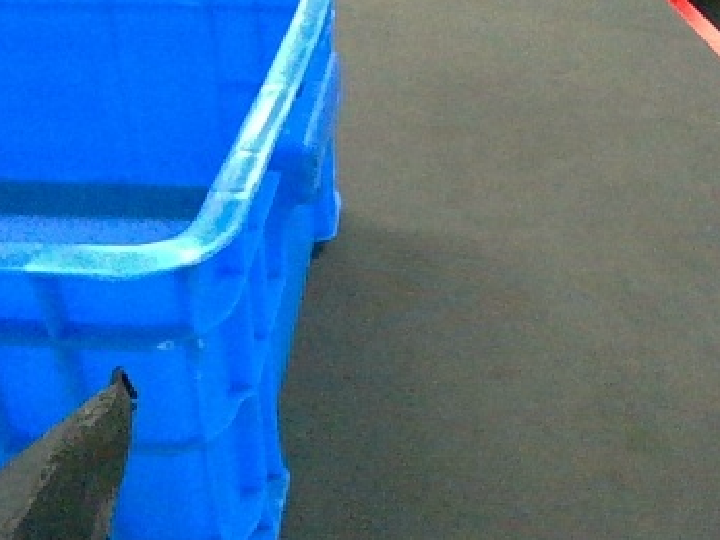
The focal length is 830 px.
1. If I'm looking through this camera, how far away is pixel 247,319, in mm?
281
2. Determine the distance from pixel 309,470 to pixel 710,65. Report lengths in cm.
67
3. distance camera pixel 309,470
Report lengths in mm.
378
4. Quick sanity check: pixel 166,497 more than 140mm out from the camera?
yep
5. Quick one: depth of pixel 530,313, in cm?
48
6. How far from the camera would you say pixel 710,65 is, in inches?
33
